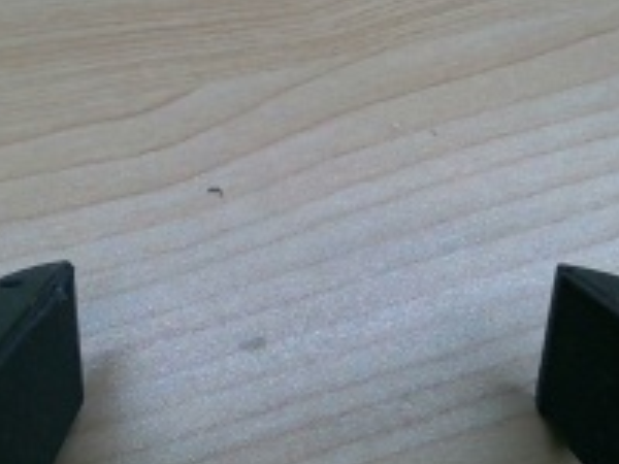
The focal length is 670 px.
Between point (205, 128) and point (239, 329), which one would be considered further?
point (205, 128)

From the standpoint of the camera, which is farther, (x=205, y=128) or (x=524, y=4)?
(x=524, y=4)

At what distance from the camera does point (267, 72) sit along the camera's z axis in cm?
14.5

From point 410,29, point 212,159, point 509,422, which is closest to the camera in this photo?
point 509,422

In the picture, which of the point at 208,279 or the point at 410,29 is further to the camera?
the point at 410,29

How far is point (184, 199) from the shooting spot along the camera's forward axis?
12.6cm

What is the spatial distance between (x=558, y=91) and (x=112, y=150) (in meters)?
0.09

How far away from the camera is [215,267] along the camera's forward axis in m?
0.12

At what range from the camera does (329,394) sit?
11.1 centimetres

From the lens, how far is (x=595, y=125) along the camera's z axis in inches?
5.68

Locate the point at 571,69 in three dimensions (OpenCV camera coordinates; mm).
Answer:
(56, -35, 152)

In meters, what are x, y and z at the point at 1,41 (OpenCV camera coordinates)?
(-0.068, -0.042, 0.144)

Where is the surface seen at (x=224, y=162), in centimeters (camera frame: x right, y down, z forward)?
(-1.7, -1.4, 13.2)

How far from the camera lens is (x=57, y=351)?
0.08 m

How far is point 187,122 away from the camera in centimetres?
13.6

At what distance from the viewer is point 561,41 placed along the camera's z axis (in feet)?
0.51

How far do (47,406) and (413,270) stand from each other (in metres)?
0.07

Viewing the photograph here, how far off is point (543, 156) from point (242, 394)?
3.01 inches

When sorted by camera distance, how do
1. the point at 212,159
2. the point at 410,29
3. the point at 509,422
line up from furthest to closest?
the point at 410,29, the point at 212,159, the point at 509,422

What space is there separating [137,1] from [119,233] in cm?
6.2

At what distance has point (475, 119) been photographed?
0.468ft

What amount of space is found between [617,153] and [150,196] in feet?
0.30

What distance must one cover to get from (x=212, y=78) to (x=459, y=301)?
0.07 m
